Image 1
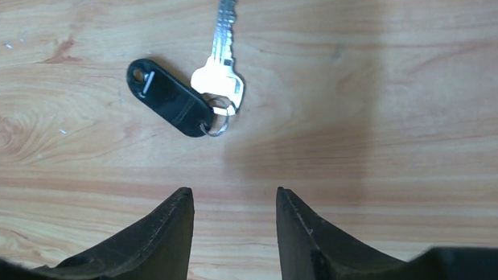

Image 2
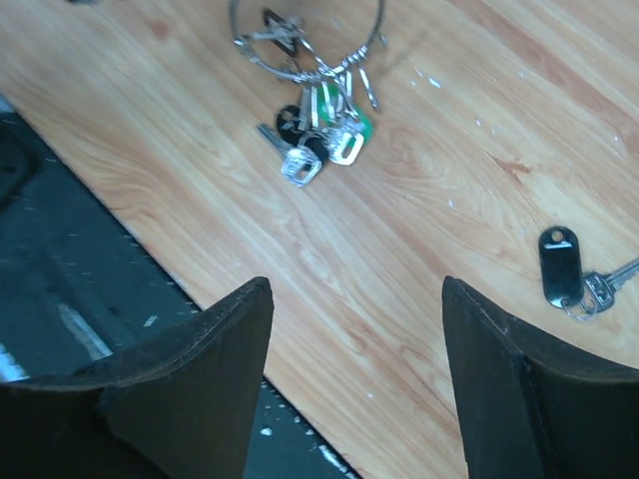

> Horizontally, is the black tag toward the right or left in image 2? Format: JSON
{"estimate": "right"}
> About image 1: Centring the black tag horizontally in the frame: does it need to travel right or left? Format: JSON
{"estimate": "right"}
